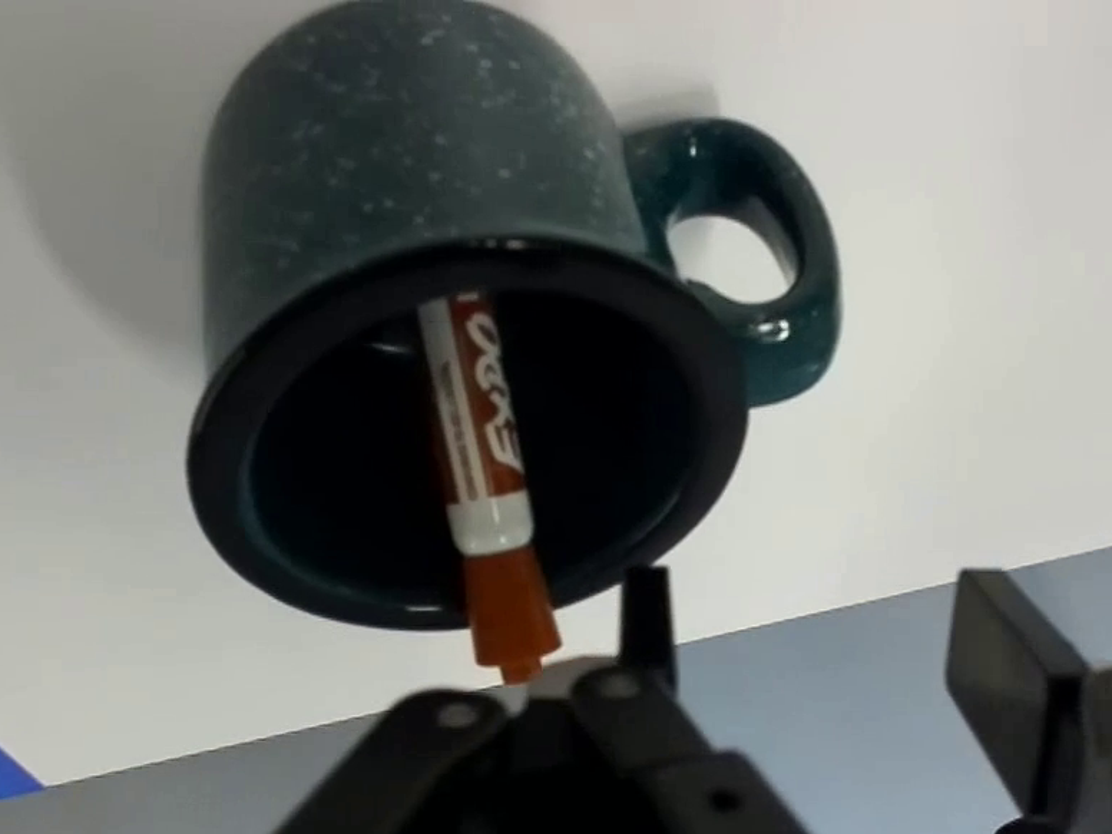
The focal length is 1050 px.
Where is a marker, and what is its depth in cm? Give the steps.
Position in the image: (475, 444)
Opposite edges: (446, 497), (525, 482)
Size in the image = √((525 - 446)² + (497 - 482)²) = 80 px
Real size ≈ 1.6 cm
Depth = focal length × real size / size in the image = 1050 × 1.6 / 80 = 21.0 cm
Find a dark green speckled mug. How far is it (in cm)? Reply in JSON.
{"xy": [410, 156], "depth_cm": 17.2}
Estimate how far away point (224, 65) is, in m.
0.215
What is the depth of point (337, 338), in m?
0.161
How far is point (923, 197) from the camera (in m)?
0.286
